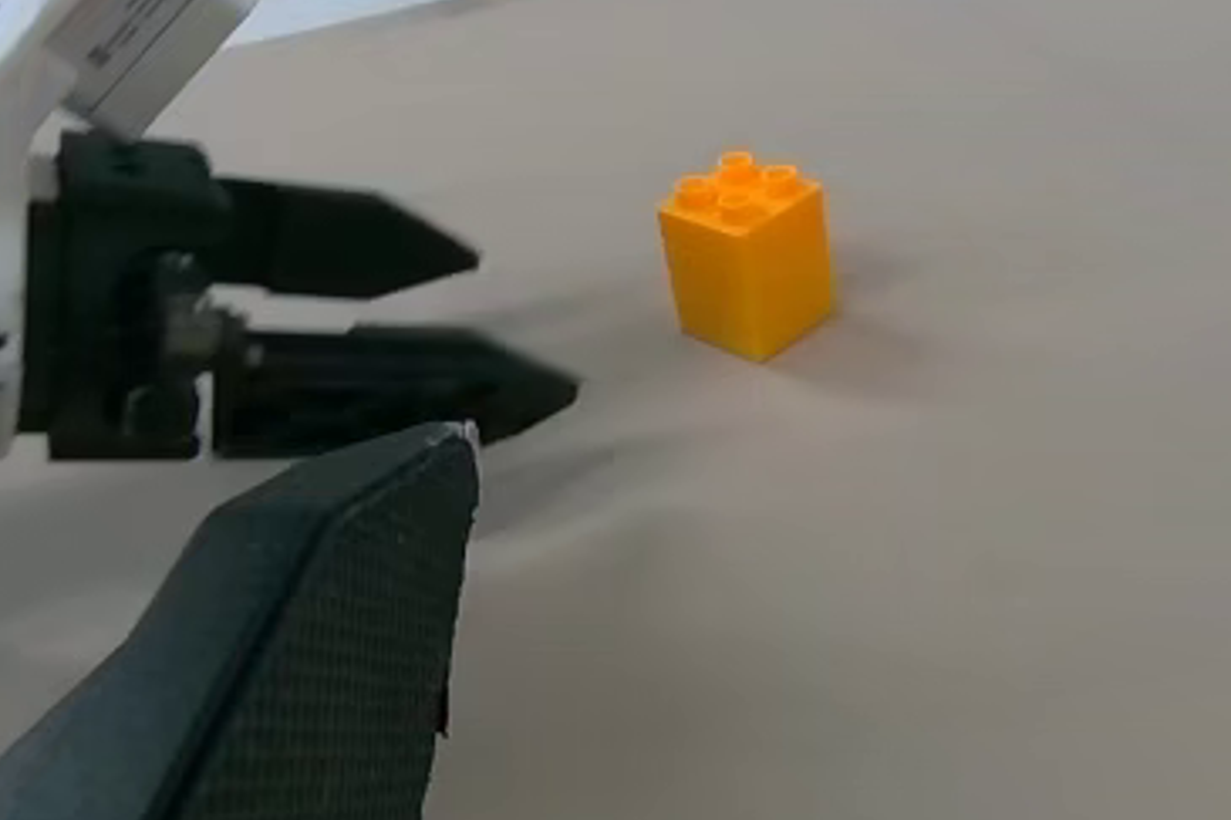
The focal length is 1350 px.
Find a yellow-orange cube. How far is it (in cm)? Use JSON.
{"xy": [750, 268], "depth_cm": 32.0}
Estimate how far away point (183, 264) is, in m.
0.249
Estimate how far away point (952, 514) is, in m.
0.275
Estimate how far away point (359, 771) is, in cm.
7.6
